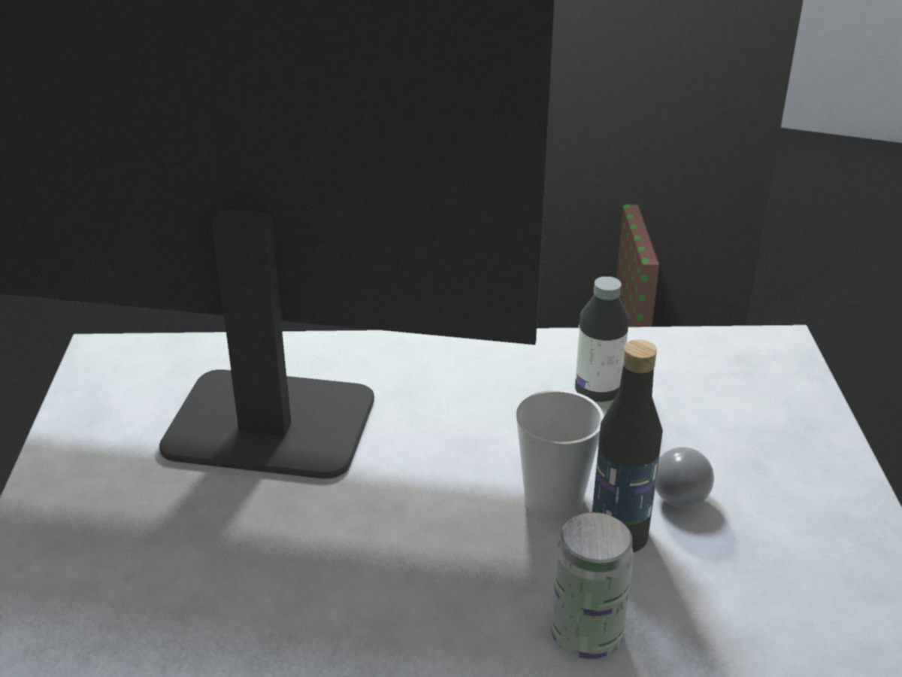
Q1. How far off is the cup @ (x=557, y=462) from whoever took this picture?
a) 47 cm
b) 73 cm
c) 113 cm
A1. c

Q2. Which of the bottle @ (x=601, y=342) and the surface at (x=867, y=77) is the camera farther from?
a) the surface at (x=867, y=77)
b) the bottle @ (x=601, y=342)
A2. a

Q3. Where along the depth axis is the ball @ (x=684, y=477), counting from the camera?
a) 55 cm
b) 242 cm
c) 116 cm
d) 506 cm
A3. c

Q4. how far away is the monitor @ (x=279, y=186) from the camera in this shot
a) 576 cm
b) 335 cm
c) 195 cm
d) 113 cm
A4. d

Q5. For this image, determine the depth of the surface at (x=825, y=28).
a) 736 cm
b) 1435 cm
c) 377 cm
d) 194 cm
A5. c

Q6. which of the surface at (x=146, y=603) and the surface at (x=313, y=396) does the camera see from farther away
a) the surface at (x=146, y=603)
b) the surface at (x=313, y=396)
A6. b

